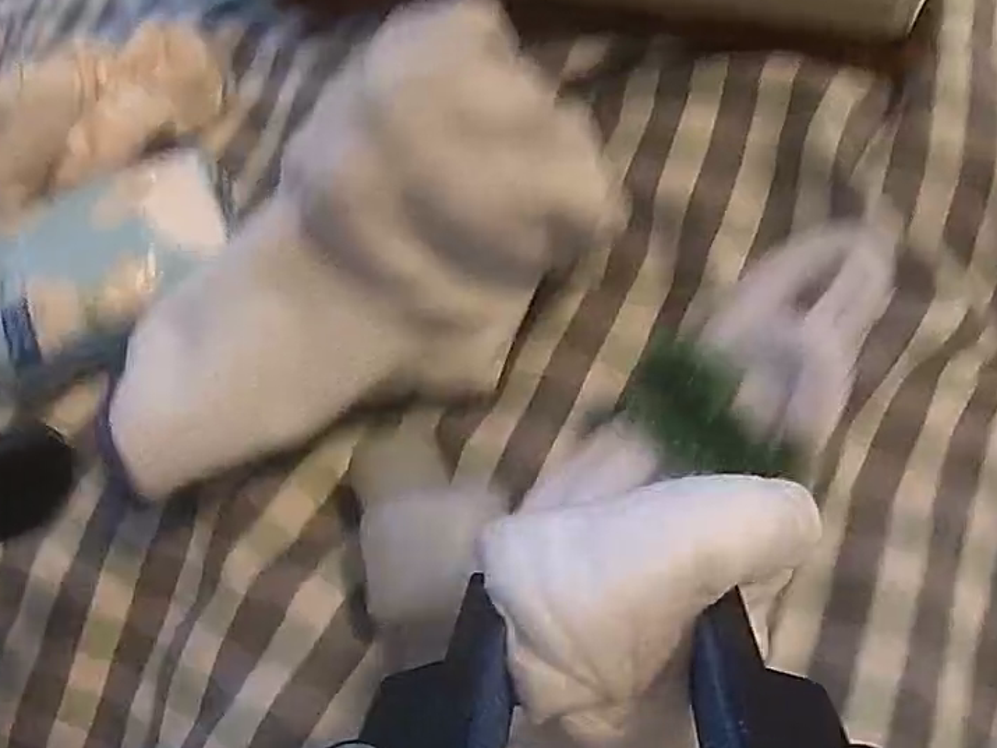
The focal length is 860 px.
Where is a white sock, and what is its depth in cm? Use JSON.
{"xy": [437, 183], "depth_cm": 16.1}
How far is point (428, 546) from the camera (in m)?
0.159
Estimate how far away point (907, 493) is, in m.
0.178
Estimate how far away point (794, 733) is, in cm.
8.5
